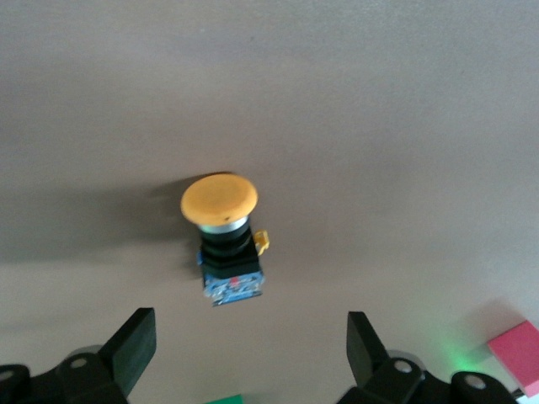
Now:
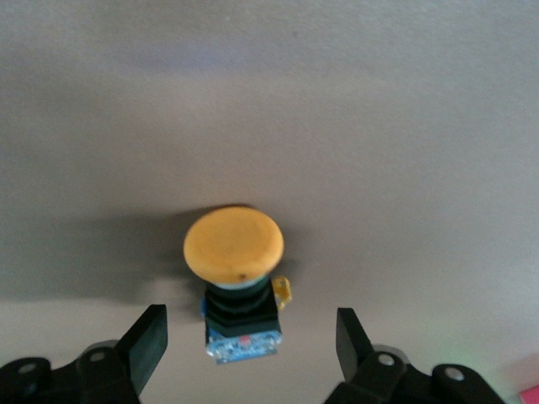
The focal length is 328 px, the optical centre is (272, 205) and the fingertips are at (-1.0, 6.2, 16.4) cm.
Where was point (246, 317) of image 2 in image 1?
[234, 260]
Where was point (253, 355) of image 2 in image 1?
[243, 296]
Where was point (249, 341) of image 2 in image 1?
[238, 282]
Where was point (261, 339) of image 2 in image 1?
[248, 281]
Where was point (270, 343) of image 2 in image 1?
[256, 285]
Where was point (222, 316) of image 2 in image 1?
[215, 259]
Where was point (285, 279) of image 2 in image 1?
[263, 231]
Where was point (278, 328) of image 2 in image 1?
[260, 270]
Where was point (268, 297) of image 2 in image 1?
[249, 242]
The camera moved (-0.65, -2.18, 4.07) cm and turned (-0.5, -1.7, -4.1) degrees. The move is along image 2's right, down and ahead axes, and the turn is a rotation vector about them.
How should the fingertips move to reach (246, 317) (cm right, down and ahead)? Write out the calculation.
In image 1: (234, 260)
Lens distortion: small
Without the rotation = (234, 260) rotated by (0.5, 1.7, 4.1) degrees = (240, 254)
Shift in y = 254 - 317 = -63 px
Pixels from centre = 254 - 205 = 49 px
Depth = (focal length × move down - pixels from centre × move ahead) / shift = (328 × (-2.18) - 49 × 4.07) / (-63) = (-715.04 - 199.43) / (-63) = -914.47 / (-63) = 14.5 cm
Right of the camera = (x - centre x) × depth / focal length = (246 - 272) × 14.5 / 328 = -1.1 cm
Down from the camera = (y - centre y) × depth / focal length = (317 - 205) × 14.5 / 328 = 5.0 cm
Offset = (right, down, depth) - fingertips = (-1.1, 5.0, 14.5) - (-1.0, 6.2, 16.4) = (-0.1, -1.2, -1.9) cm
Is that point where the fingertips would close? maybe
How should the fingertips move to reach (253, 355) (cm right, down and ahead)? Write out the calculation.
In image 1: (243, 296)
Lens distortion: small
Without the rotation = (243, 296) rotated by (0.5, 1.7, 4.1) degrees = (247, 291)
Shift in y = 291 - 355 = -64 px
Pixels from centre = 291 - 205 = 86 px
Depth = (focal length × move down - pixels from centre × move ahead) / shift = (328 × (-2.18) - 86 × 4.07) / (-64) = (-715.04 - 350.02) / (-64) = -1065.06 / (-64) = 16.6 cm
Right of the camera = (x - centre x) × depth / focal length = (253 - 272) × 16.6 / 328 = -1.0 cm
Down from the camera = (y - centre y) × depth / focal length = (355 - 205) × 16.6 / 328 = 7.6 cm
Offset = (right, down, depth) - fingertips = (-1.0, 7.6, 16.6) - (-1.0, 6.2, 16.4) = (0.0, 1.4, 0.2) cm
Is that point where the fingertips would close? maybe
